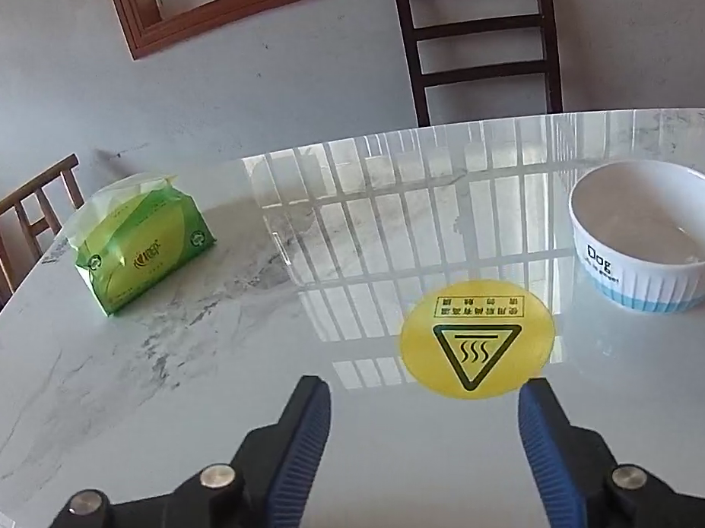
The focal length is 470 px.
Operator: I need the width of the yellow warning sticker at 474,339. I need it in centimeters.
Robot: 10 cm
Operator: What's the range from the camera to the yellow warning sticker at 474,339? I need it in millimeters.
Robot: 288 mm
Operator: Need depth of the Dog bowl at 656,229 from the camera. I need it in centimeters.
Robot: 31 cm
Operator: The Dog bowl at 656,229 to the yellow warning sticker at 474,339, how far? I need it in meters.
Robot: 0.16 m
